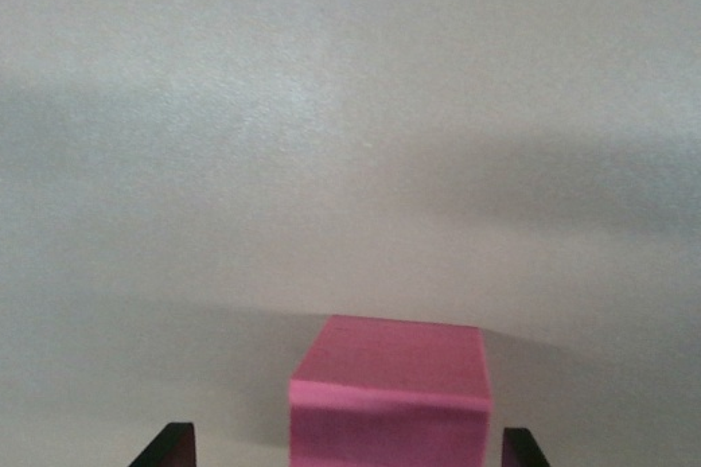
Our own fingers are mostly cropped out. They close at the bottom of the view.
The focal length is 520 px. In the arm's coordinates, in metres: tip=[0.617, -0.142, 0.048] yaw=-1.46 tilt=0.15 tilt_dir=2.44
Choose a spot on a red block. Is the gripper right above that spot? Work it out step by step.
Red block: pixel (390, 440)
Where the gripper would land: (349, 454)
Error right in the picture: about 0.014 m
Error up in the picture: about 0.009 m
Picture right, in the arm's axes = (cos(yaw), sin(yaw)) = (cos(-1.46), sin(-1.46)) = (0.111, -0.994)
Picture up, in the arm's axes = (-sin(yaw), cos(yaw)) = (0.994, 0.111)
Move = error right * picture right + error up * picture up = 0.014 * (0.111, -0.994) + 0.009 * (0.994, 0.111) = (0.010, -0.013) m
Target = tip + move = (0.617, -0.142) + (0.010, -0.013) = (0.627, -0.155) m
Distance to move = sqrt(0.010^2 + (-0.013)^2) = 0.016 m
Lined up (within 0.02 m)? 0.016 < 0.02, so yes
